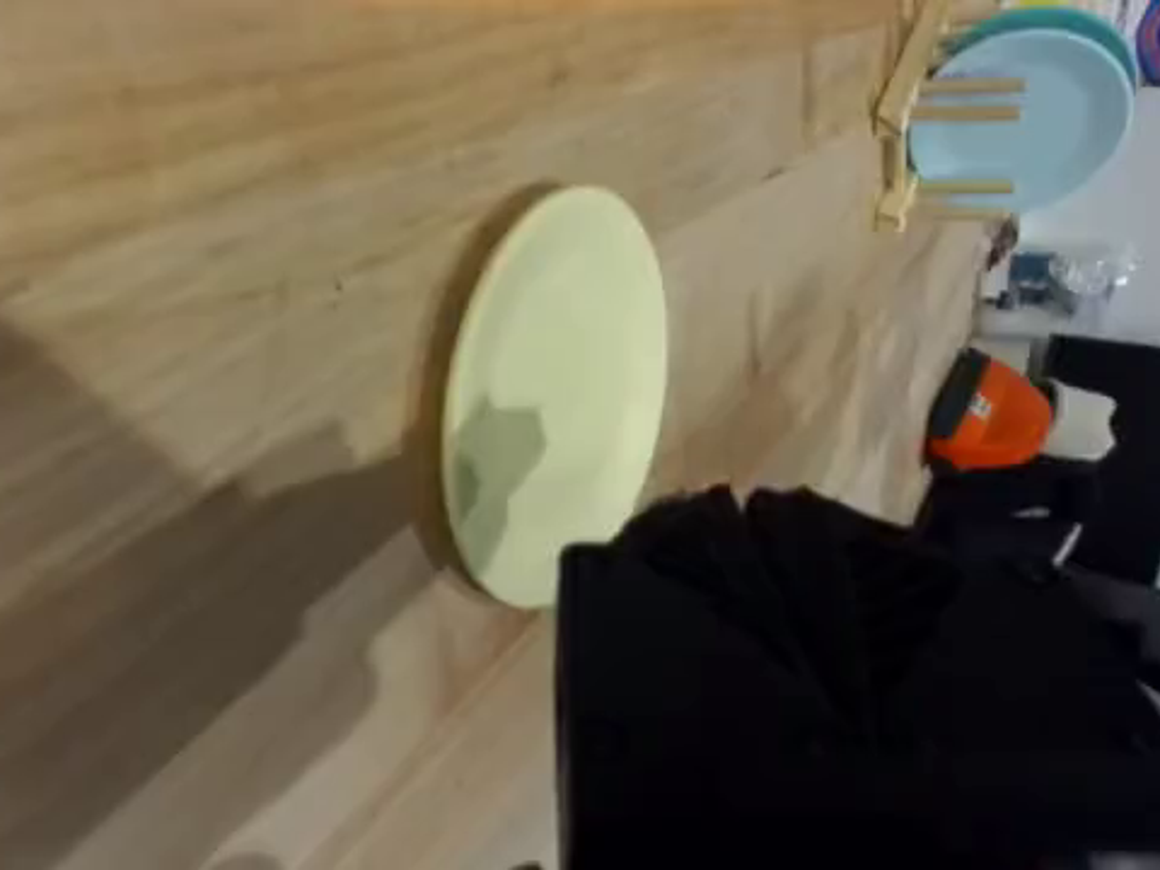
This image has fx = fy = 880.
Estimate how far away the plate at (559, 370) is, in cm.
23.5
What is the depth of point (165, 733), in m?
0.154
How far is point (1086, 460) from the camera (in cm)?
162.4
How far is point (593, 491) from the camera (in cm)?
27.1
